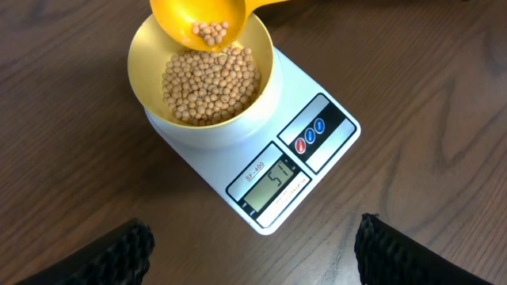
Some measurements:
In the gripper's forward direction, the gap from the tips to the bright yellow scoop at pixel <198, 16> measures 7.3 inches.
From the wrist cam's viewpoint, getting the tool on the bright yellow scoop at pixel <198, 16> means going up.
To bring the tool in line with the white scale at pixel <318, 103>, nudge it right.
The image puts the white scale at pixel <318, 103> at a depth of 10.5 inches.
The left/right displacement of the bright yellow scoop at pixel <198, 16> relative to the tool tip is 2.0 inches left.
